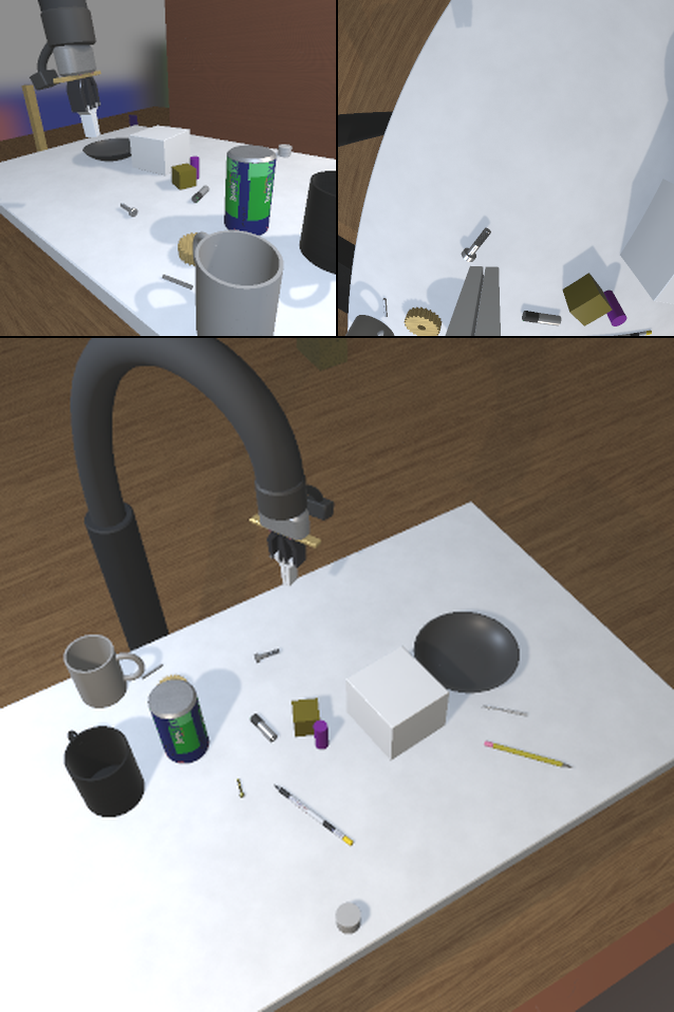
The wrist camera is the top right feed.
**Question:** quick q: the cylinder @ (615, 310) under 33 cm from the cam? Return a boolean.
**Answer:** True

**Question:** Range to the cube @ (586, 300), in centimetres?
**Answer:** 21.1

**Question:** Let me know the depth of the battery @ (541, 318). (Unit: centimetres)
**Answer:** 24.6

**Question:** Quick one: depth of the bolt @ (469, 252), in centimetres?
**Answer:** 22.3

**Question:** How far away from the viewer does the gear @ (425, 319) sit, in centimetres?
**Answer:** 23.9

